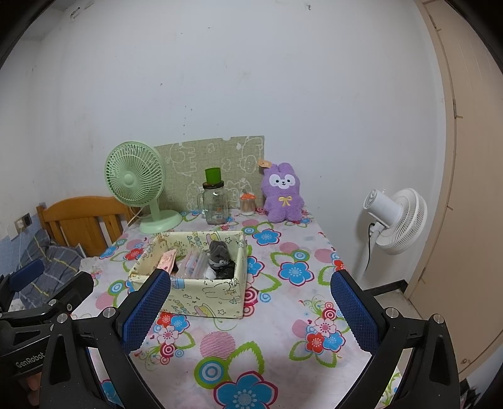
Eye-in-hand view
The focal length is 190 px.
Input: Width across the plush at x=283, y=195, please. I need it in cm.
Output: approximately 12.3 cm
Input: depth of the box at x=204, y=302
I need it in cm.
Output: approximately 29.0 cm
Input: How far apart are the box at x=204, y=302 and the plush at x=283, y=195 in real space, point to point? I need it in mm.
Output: approximately 446 mm
